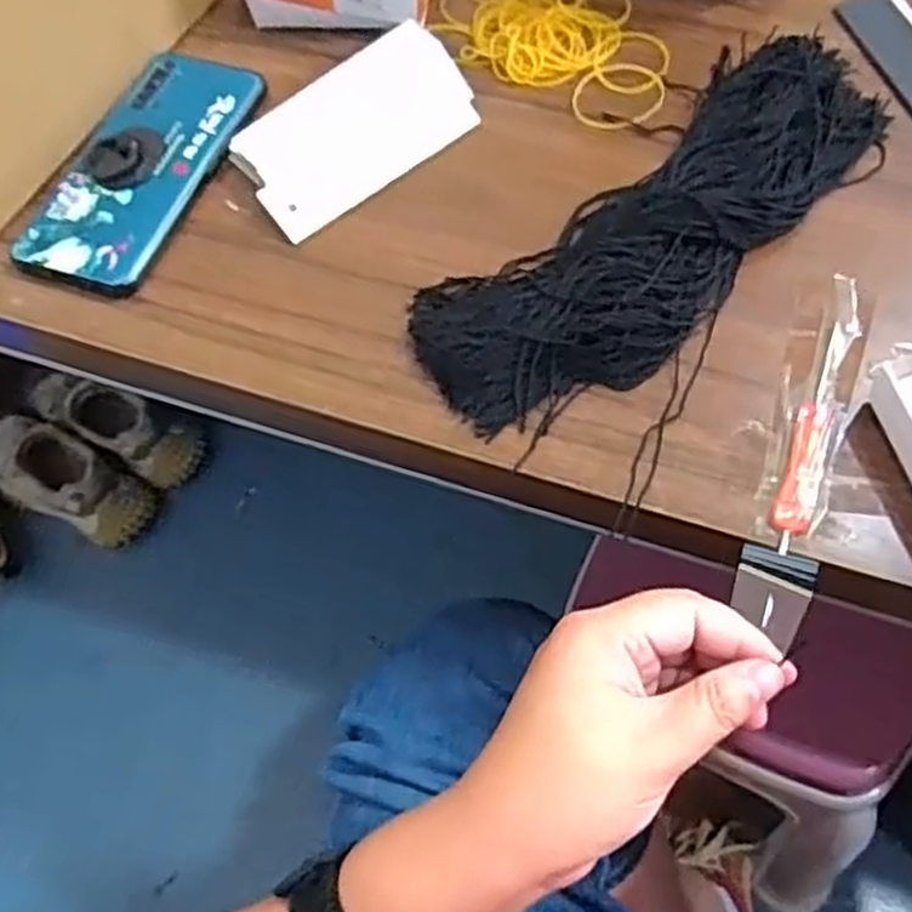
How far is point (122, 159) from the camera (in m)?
0.482
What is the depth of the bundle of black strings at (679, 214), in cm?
45.3
